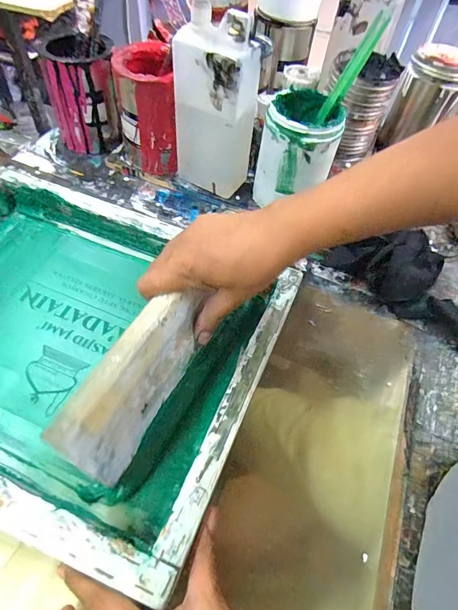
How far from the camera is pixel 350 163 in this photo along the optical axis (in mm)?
649

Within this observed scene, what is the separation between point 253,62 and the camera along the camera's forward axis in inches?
17.01

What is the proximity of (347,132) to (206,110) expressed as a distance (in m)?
0.266

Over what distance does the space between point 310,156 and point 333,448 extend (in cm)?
38.6

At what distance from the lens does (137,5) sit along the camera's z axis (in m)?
1.697

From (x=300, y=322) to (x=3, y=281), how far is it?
14.56 inches

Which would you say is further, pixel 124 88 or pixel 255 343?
pixel 124 88

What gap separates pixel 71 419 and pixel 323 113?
0.471m

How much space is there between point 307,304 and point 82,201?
12.91 inches

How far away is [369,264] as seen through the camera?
518mm

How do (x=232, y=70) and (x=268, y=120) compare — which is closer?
(x=232, y=70)

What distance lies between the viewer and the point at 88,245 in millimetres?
504

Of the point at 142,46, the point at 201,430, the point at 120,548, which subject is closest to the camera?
the point at 120,548

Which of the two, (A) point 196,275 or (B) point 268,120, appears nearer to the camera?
(A) point 196,275

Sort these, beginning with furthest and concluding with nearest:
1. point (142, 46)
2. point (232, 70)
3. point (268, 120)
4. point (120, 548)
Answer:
point (142, 46) → point (268, 120) → point (232, 70) → point (120, 548)

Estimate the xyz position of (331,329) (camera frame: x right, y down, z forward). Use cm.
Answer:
(12.9, 3.1, 46.8)

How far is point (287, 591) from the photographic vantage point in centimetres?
49.2

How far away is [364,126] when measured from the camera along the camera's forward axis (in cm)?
60.0

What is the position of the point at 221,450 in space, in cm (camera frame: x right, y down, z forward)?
(-0.7, 12.7, 32.6)

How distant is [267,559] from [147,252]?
45.8cm

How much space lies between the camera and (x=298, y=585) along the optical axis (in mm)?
499

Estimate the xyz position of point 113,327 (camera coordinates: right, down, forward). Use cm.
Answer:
(-13.5, 2.6, 43.3)

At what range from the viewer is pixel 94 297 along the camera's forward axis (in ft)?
1.494
